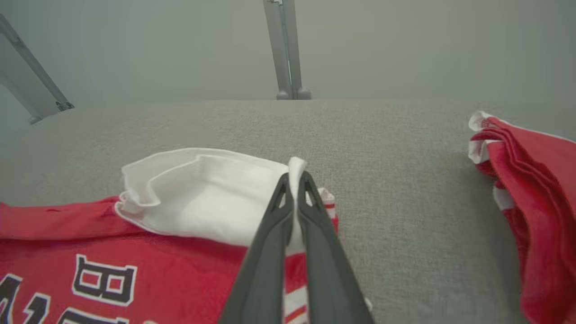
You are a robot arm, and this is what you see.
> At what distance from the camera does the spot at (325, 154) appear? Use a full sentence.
The camera is separated from the spot at (325, 154) by 23.7 cm.
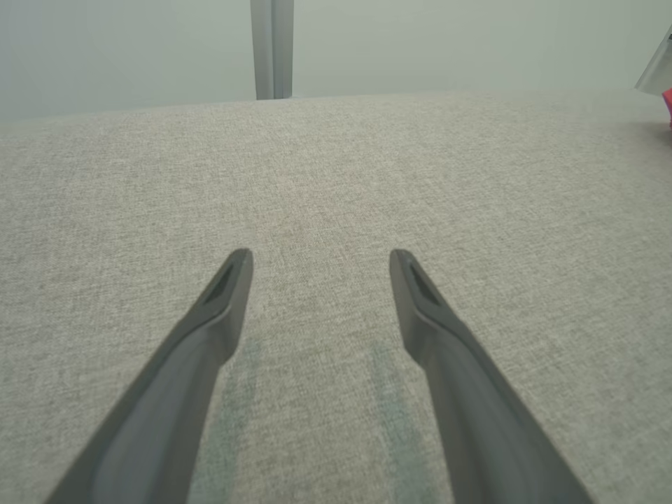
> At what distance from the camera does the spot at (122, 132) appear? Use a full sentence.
The camera is separated from the spot at (122, 132) by 23.4 cm.
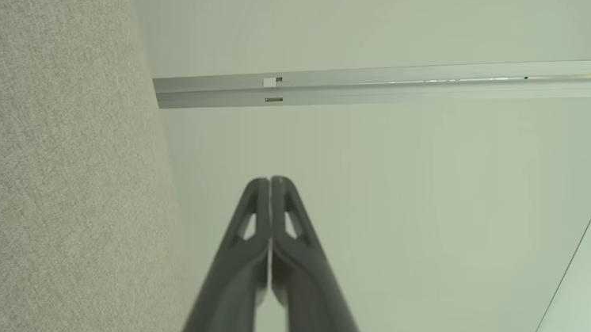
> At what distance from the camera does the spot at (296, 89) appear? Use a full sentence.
The camera is separated from the spot at (296, 89) by 77.0 cm.
